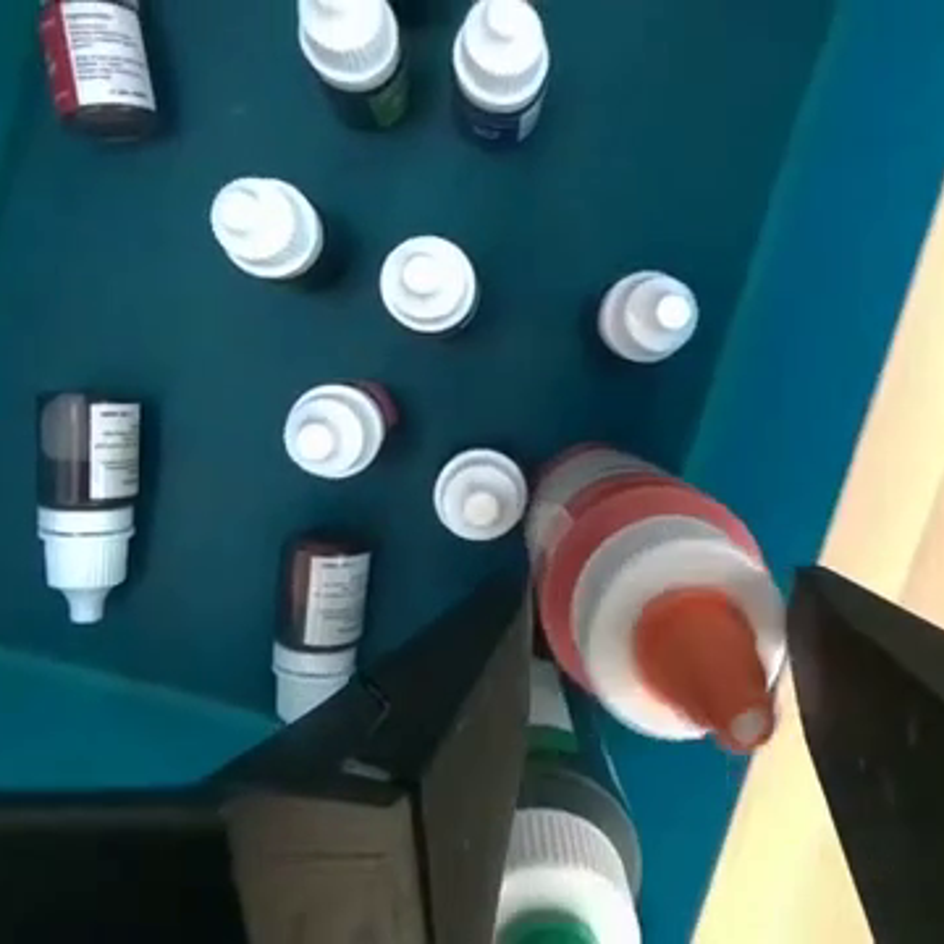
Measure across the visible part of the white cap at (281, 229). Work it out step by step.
Physical size ≈ 1.8 cm
Edge pixels: (213, 229), (321, 229)
Size in pixels = 321 - 213 = 108 px
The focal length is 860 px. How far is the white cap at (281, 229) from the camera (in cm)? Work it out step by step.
Distance = focal length * physical size / size in pixels = 860 * 1.8 / 108 = 14.3 cm
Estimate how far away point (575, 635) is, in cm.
10.8
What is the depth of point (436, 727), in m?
0.066
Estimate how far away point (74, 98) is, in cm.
16.3
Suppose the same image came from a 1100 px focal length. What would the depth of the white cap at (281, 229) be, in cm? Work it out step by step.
Distance = focal length * physical size / size in pixels = 1100 * 1.8 / 108 = 18.3 cm
